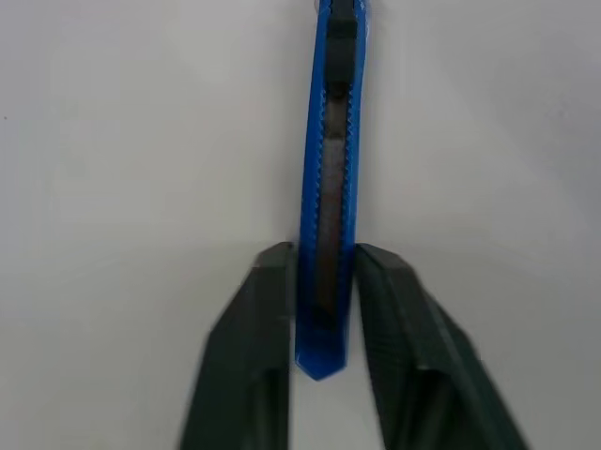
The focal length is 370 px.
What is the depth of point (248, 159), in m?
0.106
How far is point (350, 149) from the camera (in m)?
0.099
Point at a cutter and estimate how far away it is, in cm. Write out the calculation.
Pixel: (329, 178)
Edge pixels: (303, 187), (357, 191)
Size in the image = sqrt((357 - 303)^2 + (191 - 187)^2) = 54 px
Real size ≈ 1.4 cm
Depth = focal length * real size / size in the image = 370 * 1.4 / 54 = 9.6 cm
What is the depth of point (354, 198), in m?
0.098
